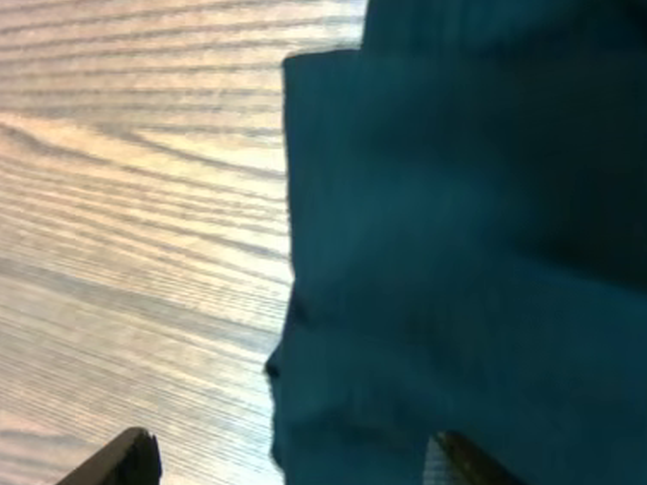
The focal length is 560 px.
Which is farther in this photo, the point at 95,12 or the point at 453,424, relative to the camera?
the point at 95,12

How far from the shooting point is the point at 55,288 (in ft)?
0.857

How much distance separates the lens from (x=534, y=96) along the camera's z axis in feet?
0.393

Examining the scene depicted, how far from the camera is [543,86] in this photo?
11.9 cm

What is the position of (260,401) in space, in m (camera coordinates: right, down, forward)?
(-0.027, 0.069, 0.236)

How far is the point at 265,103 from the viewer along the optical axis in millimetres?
203

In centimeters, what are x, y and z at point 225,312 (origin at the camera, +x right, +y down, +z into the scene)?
(-4.1, 3.0, 23.1)

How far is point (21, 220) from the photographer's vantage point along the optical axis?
0.847ft

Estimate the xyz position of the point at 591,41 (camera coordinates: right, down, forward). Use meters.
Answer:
(0.064, -0.048, 0.138)

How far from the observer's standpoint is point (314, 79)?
5.30 inches

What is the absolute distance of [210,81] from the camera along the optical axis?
20.8 centimetres

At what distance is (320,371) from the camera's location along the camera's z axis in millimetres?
163

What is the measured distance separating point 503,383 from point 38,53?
22.3 cm

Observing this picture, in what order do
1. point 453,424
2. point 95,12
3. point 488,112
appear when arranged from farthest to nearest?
point 95,12 → point 453,424 → point 488,112

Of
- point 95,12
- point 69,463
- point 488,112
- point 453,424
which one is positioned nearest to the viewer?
point 488,112

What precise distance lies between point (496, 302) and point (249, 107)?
0.383 ft

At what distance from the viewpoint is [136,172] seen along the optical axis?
0.753ft

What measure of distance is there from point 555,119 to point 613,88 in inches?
0.47

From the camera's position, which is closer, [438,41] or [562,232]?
[562,232]

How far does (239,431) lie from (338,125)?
161 mm

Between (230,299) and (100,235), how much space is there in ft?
0.226

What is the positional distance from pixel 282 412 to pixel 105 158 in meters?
0.133

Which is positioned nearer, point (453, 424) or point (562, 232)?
point (562, 232)
